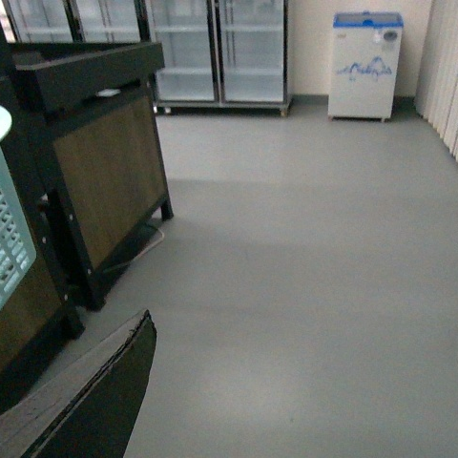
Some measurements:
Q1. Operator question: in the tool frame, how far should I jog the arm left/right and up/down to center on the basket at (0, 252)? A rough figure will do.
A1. left by 0.31 meters / down by 0.16 meters

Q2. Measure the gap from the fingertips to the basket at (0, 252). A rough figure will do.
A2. 0.44 meters

